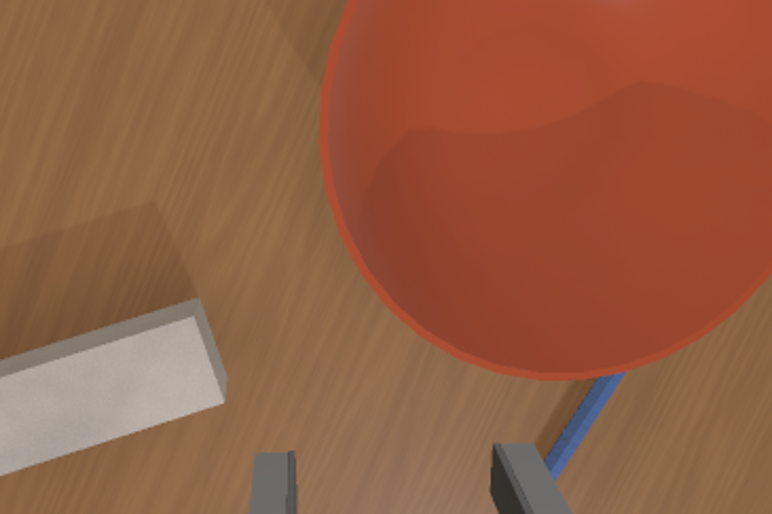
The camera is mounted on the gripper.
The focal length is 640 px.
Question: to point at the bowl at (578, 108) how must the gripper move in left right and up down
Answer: Right: 97 millimetres and up: 45 millimetres

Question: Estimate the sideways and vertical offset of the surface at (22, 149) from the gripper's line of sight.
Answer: Left: 123 millimetres and up: 32 millimetres

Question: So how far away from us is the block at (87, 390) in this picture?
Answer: 238 millimetres

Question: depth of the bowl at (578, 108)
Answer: 258 millimetres

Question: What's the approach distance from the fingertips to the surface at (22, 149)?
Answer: 145 millimetres

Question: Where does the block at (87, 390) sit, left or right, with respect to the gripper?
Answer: Left

